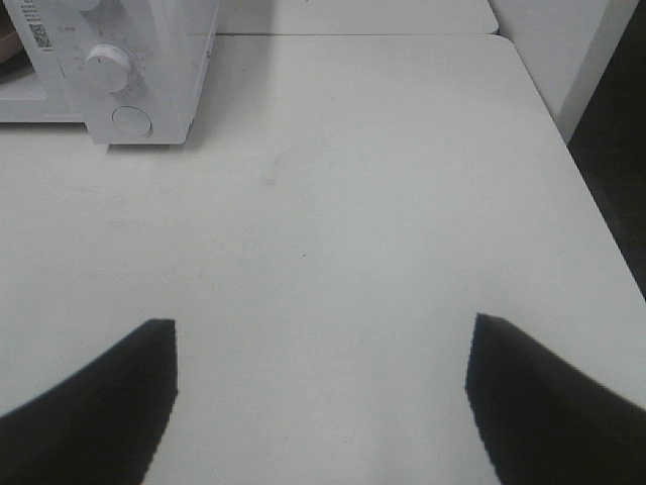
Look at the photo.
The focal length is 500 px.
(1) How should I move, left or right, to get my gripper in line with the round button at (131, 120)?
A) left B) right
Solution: A)
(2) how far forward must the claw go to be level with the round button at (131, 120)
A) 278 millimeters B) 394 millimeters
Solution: B)
